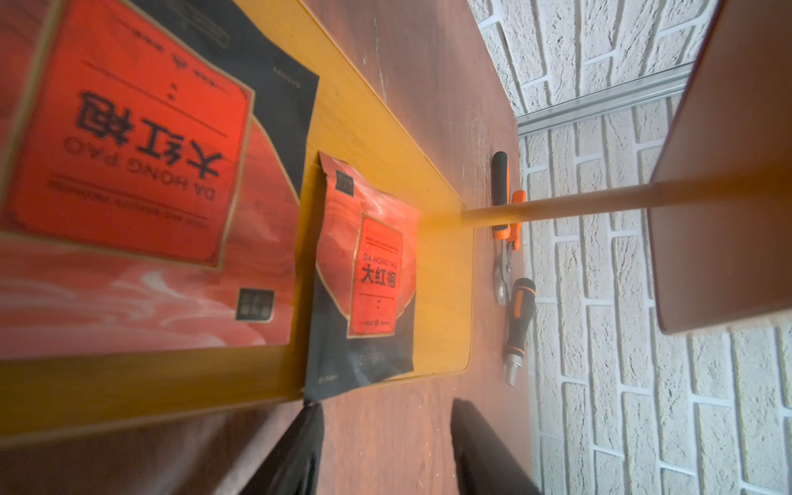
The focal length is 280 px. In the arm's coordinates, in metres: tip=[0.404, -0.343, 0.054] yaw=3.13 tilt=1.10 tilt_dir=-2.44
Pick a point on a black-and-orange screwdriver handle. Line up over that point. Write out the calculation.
Black-and-orange screwdriver handle: at (524, 293)
Where the gripper would land: (341, 398)
Offset right in the picture ≈ 0.367 m
Offset up in the picture ≈ 0.045 m
Picture right, in the arm's axes = (cos(yaw), sin(yaw)) = (cos(3.13), sin(3.13)) = (-1.000, 0.012)
Picture up, in the arm's axes = (-sin(yaw), cos(yaw)) = (-0.012, -1.000)
Move = offset right * picture right + offset up * picture up = 0.367 * (-1.000, 0.012) + 0.045 * (-0.012, -1.000) = (-0.368, -0.041) m
New position = tip + move = (0.404, -0.343) + (-0.368, -0.041) = (0.036, -0.384) m
Length of the move = sqrt((-0.368)^2 + (-0.041)^2) = 0.370 m
Already lined up (within 0.02 m)? 0.370 >= 0.02, so no
